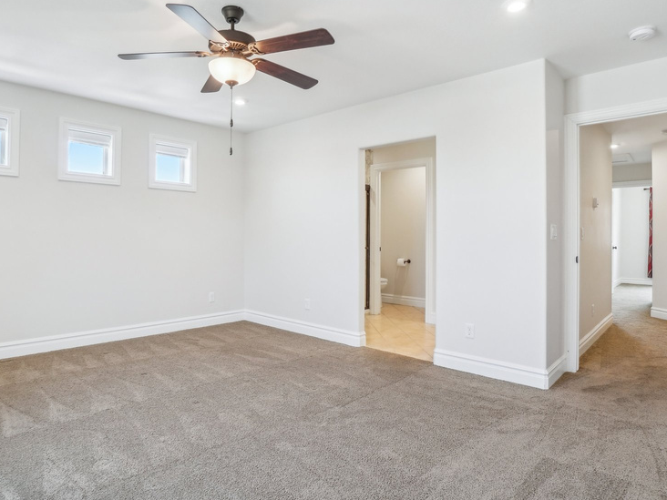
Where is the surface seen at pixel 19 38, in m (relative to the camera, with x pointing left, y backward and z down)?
(2.29, -2.89, -1.54)

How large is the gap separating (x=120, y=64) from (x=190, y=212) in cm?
218

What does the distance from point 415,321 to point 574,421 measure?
3.19 metres

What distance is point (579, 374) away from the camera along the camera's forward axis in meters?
3.86

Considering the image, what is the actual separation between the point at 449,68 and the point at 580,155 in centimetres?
182

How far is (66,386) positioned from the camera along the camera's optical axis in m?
3.20

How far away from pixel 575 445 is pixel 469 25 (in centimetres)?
265

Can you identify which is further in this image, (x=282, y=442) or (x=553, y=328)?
(x=553, y=328)

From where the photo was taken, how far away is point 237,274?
5838 mm

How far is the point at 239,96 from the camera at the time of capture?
4.23m

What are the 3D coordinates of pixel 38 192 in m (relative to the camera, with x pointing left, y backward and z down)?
(2.95, -4.02, -0.57)

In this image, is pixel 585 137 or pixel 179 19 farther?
pixel 585 137

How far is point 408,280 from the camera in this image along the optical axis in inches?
290

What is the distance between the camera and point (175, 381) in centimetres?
340

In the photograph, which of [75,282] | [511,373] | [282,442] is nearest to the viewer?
[282,442]

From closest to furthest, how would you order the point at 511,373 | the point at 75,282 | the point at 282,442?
the point at 282,442, the point at 511,373, the point at 75,282

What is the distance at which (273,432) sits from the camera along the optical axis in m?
2.57

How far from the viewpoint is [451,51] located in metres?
3.26

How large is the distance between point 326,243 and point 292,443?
9.06 ft

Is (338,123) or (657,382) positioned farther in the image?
(338,123)

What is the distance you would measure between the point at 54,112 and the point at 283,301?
3.29 m

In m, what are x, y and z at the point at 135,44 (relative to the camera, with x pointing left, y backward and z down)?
(1.48, -3.01, -1.53)

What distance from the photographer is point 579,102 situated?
3.81 metres
